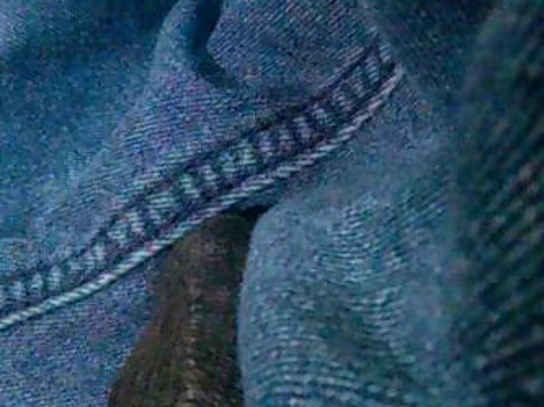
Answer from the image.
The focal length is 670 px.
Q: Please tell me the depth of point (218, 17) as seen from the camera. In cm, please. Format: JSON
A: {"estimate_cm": 10.8}
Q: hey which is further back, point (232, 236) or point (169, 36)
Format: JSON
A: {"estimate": "point (169, 36)"}
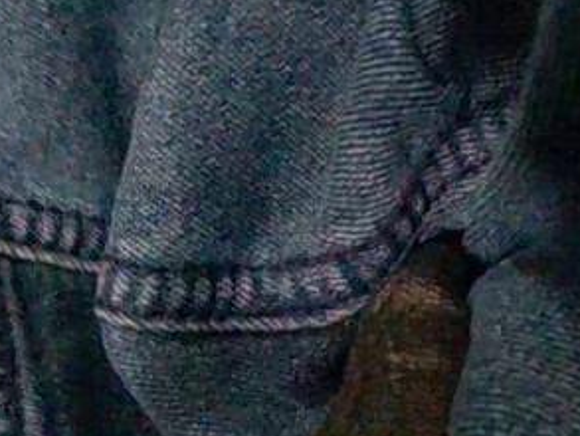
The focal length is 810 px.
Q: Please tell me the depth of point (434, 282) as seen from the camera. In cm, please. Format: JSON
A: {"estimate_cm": 7.6}
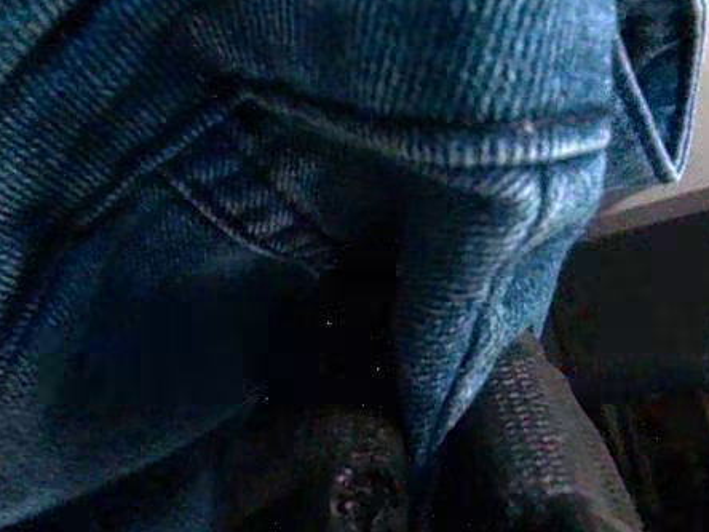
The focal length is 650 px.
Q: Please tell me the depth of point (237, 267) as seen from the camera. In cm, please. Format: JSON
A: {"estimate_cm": 8.8}
